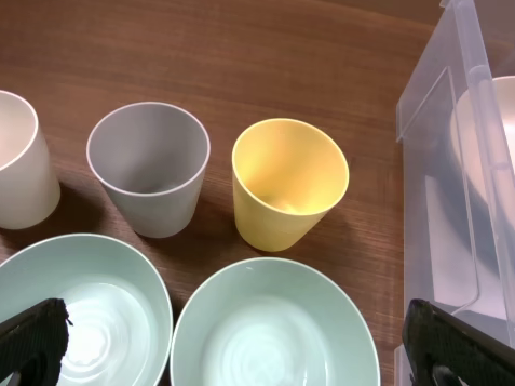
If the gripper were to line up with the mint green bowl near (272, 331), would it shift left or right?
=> right
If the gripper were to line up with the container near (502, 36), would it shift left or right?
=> right
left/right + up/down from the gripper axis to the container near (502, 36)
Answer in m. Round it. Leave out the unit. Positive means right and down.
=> [0.25, -0.06]
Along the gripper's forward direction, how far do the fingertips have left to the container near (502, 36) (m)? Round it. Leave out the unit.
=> 0.28
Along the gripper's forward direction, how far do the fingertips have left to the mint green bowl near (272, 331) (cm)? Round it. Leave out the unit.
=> 11
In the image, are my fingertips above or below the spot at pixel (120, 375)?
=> above
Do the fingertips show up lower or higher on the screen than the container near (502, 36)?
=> lower
